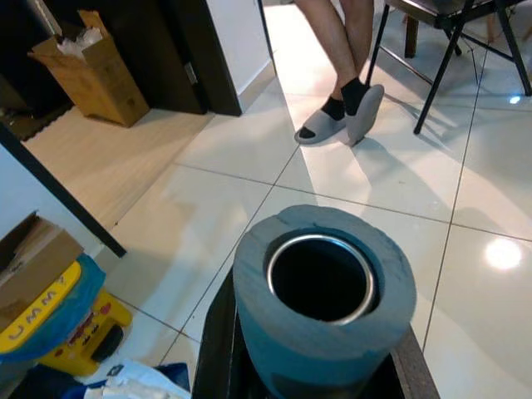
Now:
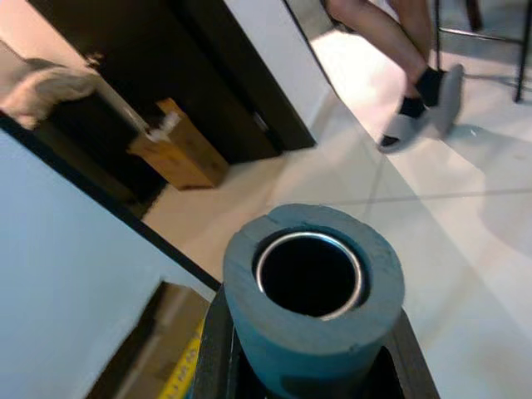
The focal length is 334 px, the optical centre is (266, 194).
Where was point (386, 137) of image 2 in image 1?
[304, 129]
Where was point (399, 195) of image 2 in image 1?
[299, 187]
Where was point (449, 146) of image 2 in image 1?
[353, 155]
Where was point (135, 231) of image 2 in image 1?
[12, 155]
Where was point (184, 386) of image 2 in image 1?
[32, 328]
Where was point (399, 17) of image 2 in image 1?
[345, 19]
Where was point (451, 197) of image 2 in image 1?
[340, 201]
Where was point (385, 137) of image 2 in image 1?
[304, 128]
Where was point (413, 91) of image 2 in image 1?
[338, 94]
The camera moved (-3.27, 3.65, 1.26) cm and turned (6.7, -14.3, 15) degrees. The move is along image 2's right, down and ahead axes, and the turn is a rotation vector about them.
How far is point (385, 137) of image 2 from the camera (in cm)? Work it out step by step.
Match in image 1: (304, 128)
Lens distortion: small
Without the rotation = (304, 128) rotated by (-6.7, 14.3, -15) degrees = (376, 146)
Disparity in x = 376 - 385 = -9 px, too small to triangulate
Depth: about 130.8 cm
